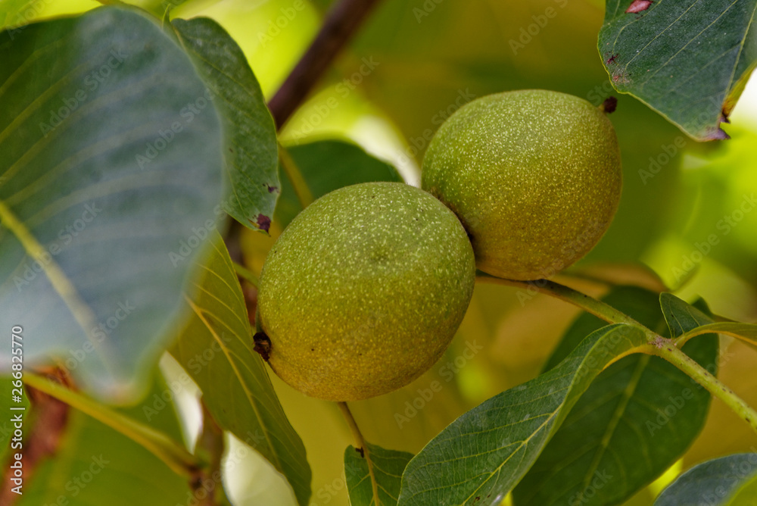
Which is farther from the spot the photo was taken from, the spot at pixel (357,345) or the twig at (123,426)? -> twig at (123,426)
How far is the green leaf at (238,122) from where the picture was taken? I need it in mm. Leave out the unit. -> 222
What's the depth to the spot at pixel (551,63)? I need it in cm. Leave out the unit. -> 35.4
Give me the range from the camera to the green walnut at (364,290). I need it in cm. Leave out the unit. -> 20.4
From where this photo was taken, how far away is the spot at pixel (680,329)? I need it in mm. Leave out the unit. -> 222
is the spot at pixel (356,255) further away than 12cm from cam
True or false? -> True.
